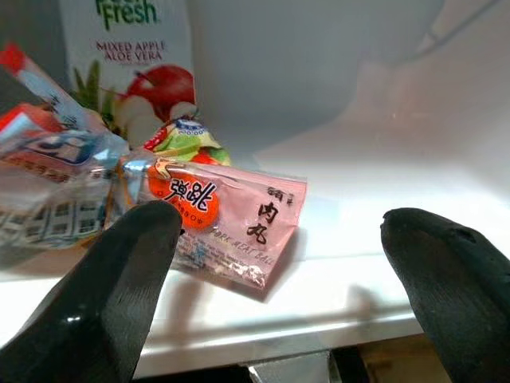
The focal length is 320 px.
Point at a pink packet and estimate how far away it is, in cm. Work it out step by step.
Location: (240, 215)
Opposite edges: (197, 267), (217, 165)
Apparent size = √((217 − 197)² + (267 − 165)²) = 104 px
Actual size ≈ 4.4 cm
Depth = focal length × actual size / apparent size = 320 × 4.4 / 104 = 13.5 cm
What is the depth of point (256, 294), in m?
0.137
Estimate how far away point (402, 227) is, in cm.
9.1
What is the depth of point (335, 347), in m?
0.136
